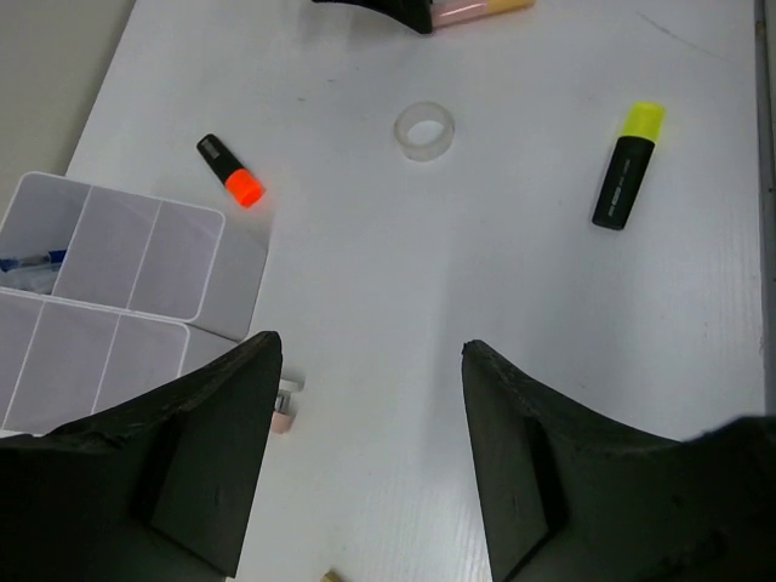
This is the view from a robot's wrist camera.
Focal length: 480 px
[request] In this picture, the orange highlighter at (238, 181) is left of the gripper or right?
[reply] Left
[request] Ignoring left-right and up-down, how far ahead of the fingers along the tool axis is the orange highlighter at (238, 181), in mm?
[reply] 296 mm
